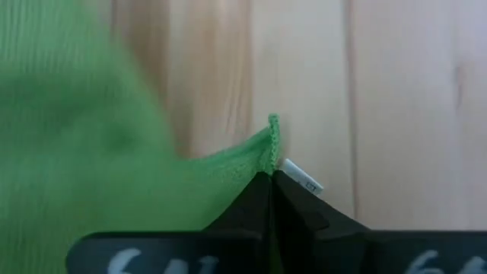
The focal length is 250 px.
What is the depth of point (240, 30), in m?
0.12
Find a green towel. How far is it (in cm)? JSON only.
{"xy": [97, 177], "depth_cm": 11.3}
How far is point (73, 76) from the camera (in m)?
0.12
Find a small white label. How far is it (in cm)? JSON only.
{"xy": [291, 170], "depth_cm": 10.9}
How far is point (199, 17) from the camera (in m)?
0.12
